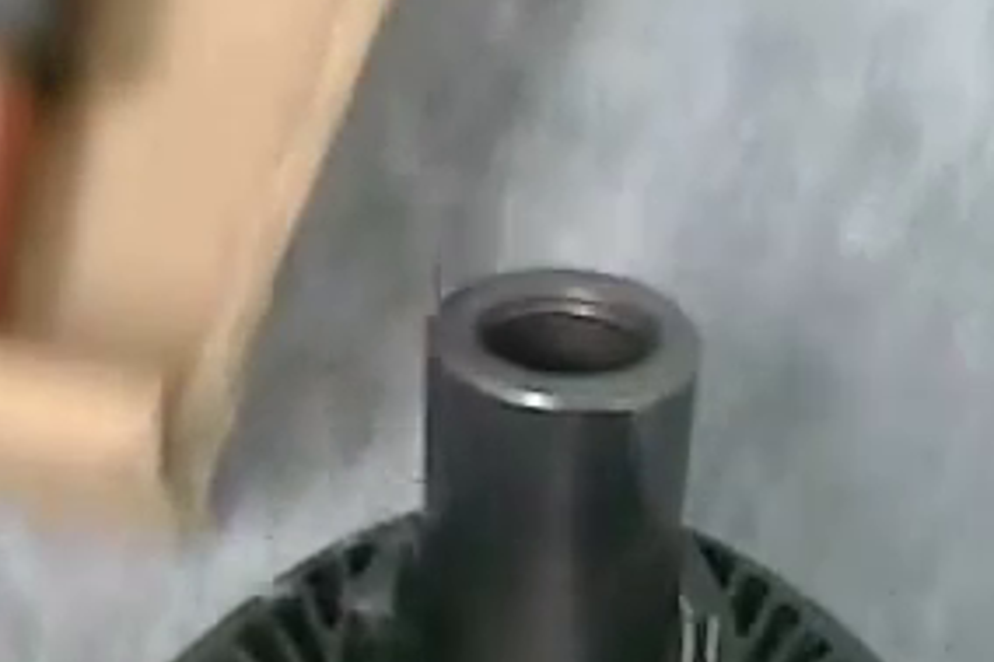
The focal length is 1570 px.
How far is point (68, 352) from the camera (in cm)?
16.1
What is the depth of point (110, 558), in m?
0.15
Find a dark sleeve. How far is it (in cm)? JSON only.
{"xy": [551, 509], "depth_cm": 10.2}
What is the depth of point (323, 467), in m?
0.16
